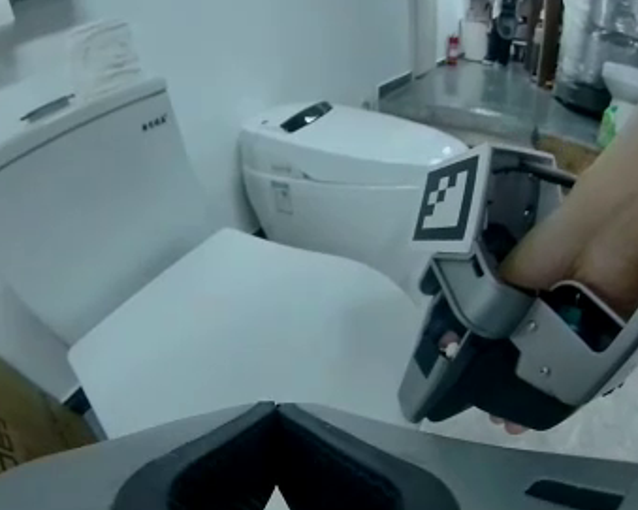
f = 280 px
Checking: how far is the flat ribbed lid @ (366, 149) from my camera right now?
I don't see a flat ribbed lid.
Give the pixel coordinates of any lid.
(226, 315)
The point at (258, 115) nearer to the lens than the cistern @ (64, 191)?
No
